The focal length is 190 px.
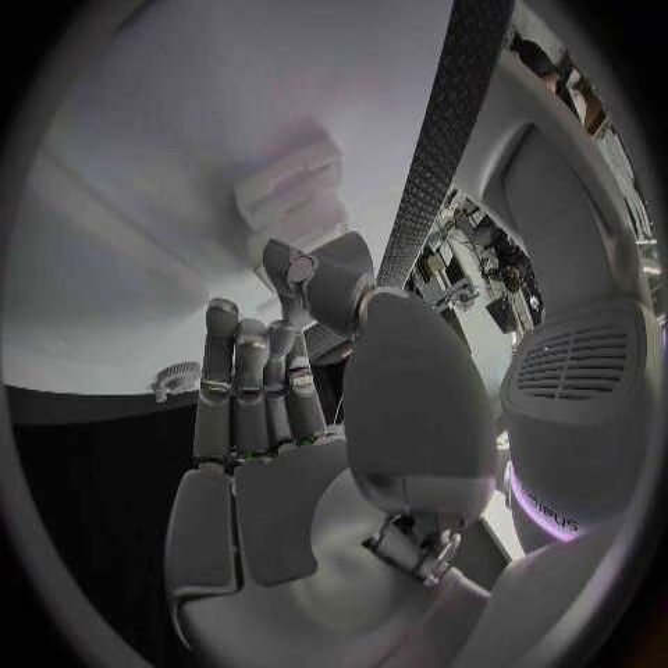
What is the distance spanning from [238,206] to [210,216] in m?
0.016

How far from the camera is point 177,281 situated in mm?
97

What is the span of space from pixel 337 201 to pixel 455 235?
3.047m

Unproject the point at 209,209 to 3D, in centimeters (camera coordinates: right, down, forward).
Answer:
(-6.0, -5.0, 7.5)

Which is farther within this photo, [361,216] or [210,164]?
[361,216]

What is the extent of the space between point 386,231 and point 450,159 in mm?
88

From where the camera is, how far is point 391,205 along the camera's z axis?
0.145 meters

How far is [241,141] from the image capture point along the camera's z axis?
5.8cm

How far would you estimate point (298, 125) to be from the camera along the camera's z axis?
0.211 feet

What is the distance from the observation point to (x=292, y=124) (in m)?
0.063

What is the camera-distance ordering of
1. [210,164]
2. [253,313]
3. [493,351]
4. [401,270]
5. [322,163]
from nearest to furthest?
[210,164] < [322,163] < [253,313] < [401,270] < [493,351]

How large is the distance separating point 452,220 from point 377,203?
248.1 cm

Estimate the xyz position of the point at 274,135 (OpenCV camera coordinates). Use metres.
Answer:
(-0.024, -0.070, 0.064)

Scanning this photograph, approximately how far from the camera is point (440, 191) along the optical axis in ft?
0.527

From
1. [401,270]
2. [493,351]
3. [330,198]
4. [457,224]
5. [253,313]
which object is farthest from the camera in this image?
[493,351]

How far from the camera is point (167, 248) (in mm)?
75

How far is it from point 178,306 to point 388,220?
0.630ft

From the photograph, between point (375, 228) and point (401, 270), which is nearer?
point (375, 228)

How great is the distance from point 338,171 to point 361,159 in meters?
0.023

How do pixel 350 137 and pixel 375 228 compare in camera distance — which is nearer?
pixel 350 137

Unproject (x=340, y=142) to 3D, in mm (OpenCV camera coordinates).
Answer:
(6, -81, 80)

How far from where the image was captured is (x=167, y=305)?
10.7 centimetres

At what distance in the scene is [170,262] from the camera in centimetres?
8.3
